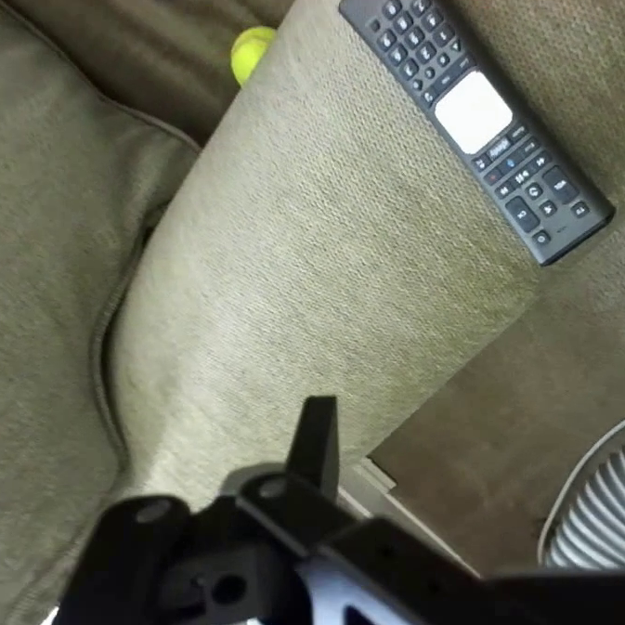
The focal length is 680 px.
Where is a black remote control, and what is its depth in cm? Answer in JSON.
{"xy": [558, 211], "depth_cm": 38.2}
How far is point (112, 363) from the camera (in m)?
0.59
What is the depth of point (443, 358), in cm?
49.2
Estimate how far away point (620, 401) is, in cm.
114.8
